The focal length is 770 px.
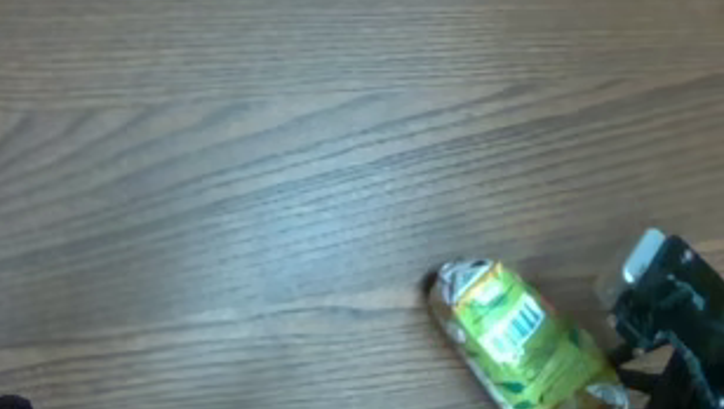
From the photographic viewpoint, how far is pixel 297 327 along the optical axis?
17.39 inches

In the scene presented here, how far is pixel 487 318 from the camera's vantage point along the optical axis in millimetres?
416

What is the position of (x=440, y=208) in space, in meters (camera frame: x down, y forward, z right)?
(0.002, 0.471, 0.049)

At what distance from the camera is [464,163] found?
0.48 m

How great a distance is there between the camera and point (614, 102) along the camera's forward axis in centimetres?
50.9

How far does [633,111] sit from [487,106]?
0.11 m

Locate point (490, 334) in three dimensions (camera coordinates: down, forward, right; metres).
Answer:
(0.071, 0.414, 0.070)

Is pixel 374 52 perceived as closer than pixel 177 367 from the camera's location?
No

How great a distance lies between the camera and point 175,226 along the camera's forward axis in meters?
0.44

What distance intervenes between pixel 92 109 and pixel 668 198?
1.211ft

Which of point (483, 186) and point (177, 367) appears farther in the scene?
point (483, 186)

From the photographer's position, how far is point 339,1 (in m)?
0.48

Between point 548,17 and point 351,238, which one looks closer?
point 351,238

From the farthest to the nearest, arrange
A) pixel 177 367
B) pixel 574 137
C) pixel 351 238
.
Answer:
pixel 574 137
pixel 351 238
pixel 177 367

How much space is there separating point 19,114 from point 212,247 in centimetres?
12.6

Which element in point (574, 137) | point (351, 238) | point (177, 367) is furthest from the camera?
point (574, 137)

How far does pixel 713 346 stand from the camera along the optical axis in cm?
33.3

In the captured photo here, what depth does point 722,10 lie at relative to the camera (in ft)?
1.78

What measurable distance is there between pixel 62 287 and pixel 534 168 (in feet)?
0.94

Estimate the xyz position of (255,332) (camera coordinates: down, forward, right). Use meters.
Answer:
(0.071, 0.437, -0.059)

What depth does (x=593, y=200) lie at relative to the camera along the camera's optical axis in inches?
19.48

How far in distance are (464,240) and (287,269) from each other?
10.9 cm
